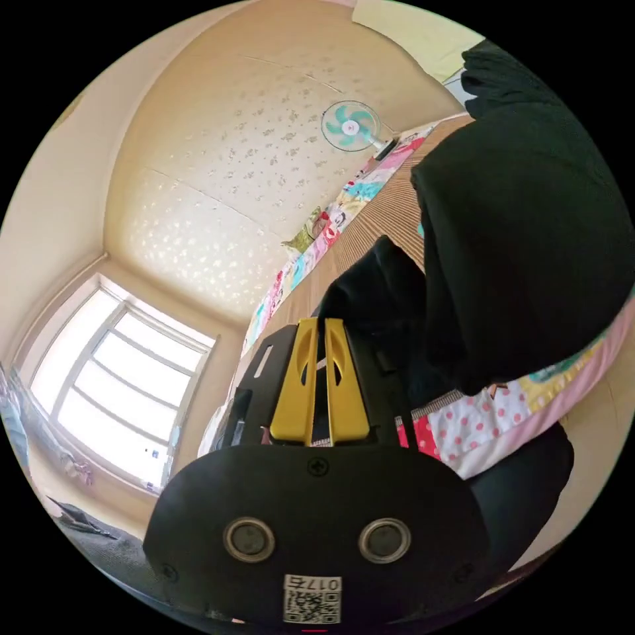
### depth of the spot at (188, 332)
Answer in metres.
2.056

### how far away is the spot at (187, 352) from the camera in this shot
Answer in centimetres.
203.7

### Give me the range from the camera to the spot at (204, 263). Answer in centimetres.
179.3

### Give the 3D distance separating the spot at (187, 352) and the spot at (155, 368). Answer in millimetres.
489

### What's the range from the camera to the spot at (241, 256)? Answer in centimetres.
176.6

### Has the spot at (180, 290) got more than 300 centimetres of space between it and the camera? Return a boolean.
False

